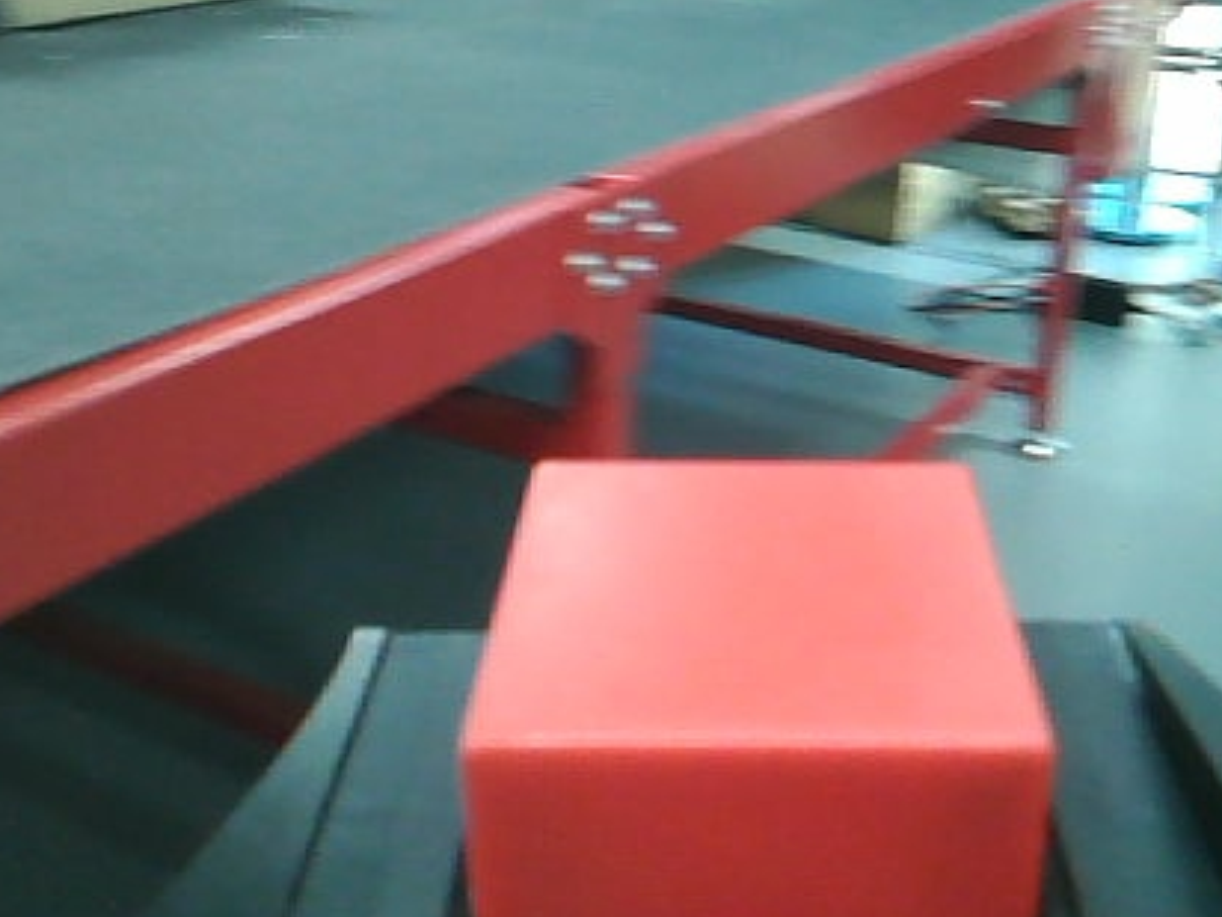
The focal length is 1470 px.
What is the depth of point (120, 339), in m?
0.801
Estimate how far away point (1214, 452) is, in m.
2.817
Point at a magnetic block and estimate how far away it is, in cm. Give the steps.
Location: (763, 752)
Endpoints: (467, 774), (1051, 774)
Span in the image = 1051 - 467 = 584 px
True span ≈ 3.3 cm
Depth = focal length * true span / span in the image = 1470 * 3.3 / 584 = 8.3 cm
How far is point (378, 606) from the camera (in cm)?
225.9
